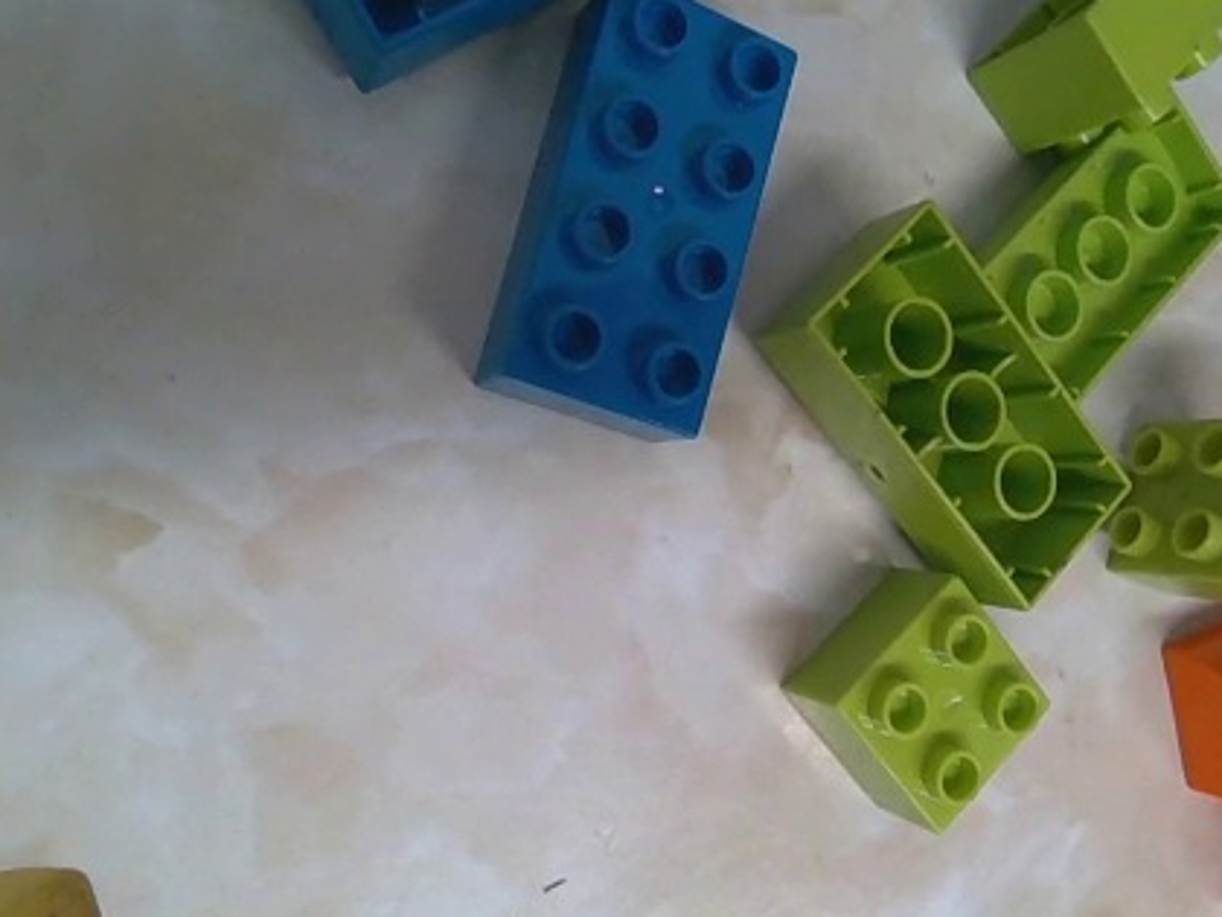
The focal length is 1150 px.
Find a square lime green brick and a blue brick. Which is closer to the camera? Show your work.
Square lime green brick: at (1220, 522), depth ≈ 20.5 cm
Blue brick: at (624, 269), depth ≈ 16.8 cm
Compare the depths: 16.8 < 20.5
Closer to the camera: blue brick
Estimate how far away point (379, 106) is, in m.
0.17
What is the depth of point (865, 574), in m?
0.21
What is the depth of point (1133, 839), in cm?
23.5
